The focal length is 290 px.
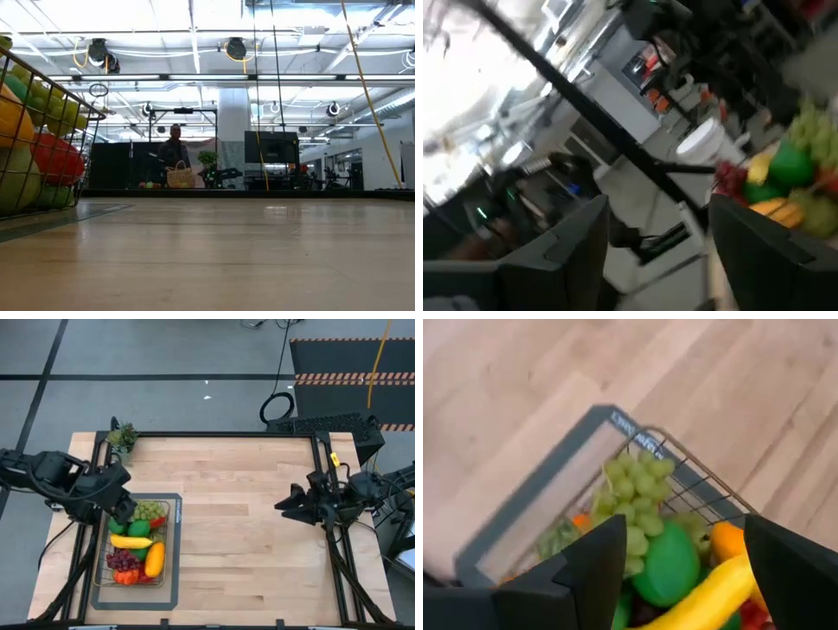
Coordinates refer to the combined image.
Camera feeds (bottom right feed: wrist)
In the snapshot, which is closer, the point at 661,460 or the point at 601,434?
the point at 661,460

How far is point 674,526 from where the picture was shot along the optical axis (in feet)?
0.862

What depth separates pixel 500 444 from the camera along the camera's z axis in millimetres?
385

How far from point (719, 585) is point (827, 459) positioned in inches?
12.83

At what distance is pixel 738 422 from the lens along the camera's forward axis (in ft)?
1.371

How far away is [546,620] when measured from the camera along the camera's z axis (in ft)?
0.161

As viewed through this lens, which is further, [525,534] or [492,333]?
[492,333]

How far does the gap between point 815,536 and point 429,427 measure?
0.544m

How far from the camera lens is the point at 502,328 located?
0.405 meters

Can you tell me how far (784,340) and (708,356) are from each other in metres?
0.137

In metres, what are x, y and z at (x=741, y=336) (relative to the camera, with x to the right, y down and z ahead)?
(0.172, -0.215, 0.437)

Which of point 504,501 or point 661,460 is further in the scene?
point 504,501

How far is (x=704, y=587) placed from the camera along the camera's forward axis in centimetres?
23.6

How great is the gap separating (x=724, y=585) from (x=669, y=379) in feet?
0.972

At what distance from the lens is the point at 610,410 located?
15.88 inches

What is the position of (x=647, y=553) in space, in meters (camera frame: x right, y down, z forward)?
(0.015, 0.068, 0.249)

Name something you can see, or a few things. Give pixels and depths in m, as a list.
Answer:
- grapes [635,485]: 0.256 m

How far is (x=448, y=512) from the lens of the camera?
0.370 metres
